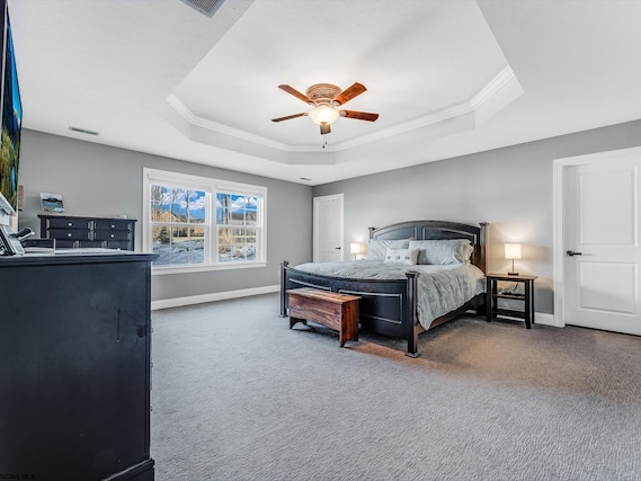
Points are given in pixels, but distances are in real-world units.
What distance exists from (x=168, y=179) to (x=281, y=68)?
3042 millimetres

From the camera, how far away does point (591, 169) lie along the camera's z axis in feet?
12.8

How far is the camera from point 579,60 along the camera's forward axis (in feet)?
7.75

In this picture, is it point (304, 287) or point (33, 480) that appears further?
point (304, 287)

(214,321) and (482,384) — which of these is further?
(214,321)

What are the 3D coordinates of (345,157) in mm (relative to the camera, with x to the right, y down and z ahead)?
(425, -1411, 5369)

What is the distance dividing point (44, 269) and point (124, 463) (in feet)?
2.81

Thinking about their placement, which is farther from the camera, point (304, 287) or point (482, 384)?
point (304, 287)

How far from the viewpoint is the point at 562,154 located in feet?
13.3

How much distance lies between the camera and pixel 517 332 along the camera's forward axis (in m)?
3.78

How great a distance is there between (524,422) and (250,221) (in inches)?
212

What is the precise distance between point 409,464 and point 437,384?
0.96 metres

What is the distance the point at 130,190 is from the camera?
4.72 m

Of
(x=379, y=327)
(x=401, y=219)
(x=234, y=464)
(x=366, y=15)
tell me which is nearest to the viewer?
(x=234, y=464)

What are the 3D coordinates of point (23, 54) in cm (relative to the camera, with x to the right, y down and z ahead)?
(-216, -135, 232)

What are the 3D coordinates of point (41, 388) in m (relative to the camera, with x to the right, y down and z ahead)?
(-0.98, 0.52, 1.12)

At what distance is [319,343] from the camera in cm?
338

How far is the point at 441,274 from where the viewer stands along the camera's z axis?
11.9ft

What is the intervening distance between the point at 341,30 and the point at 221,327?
340cm

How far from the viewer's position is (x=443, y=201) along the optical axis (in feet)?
17.2

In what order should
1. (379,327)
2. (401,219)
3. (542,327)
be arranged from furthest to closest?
1. (401,219)
2. (542,327)
3. (379,327)

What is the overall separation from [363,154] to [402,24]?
275cm

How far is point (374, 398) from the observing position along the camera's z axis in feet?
7.26
